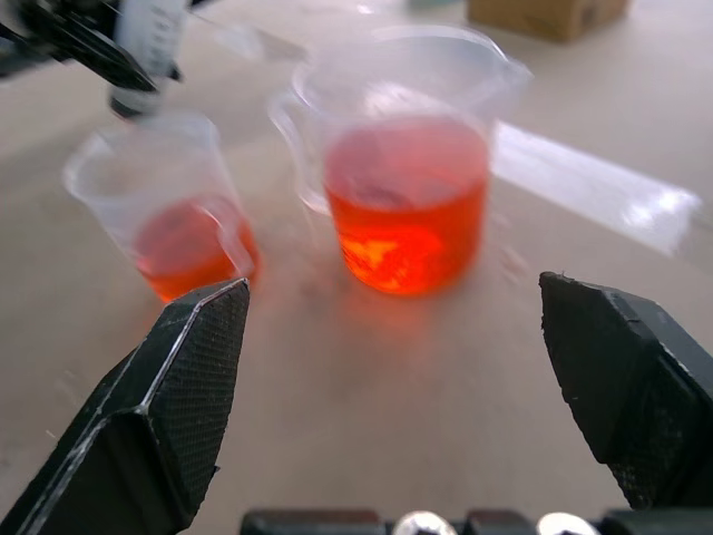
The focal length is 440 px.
**is the point at x=412, y=327 closer than 97 mm to the camera
(yes/no)**
No

**is the point at x=230, y=372 closer than 44 mm to the camera
(yes/no)**
No

**is the point at x=224, y=18 closer than 1000 mm to the camera
(yes/no)**
Yes

**is the point at x=465, y=494 closer than 70 mm to the camera
(yes/no)**
No

**is the point at x=599, y=435 closer than 100 mm to the camera
(yes/no)**
Yes

**is the point at x=657, y=436 closer than 30 mm to the camera
(yes/no)**
No

**What distance separates the point at x=650, y=506 from the camera? (in millimeters) Digits only.**
65

